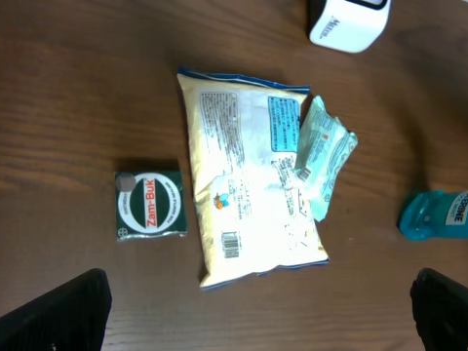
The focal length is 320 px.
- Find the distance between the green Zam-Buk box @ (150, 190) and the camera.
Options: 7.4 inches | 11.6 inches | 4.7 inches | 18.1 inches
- 11.6 inches
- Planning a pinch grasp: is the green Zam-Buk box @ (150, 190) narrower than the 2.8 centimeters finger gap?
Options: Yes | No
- No
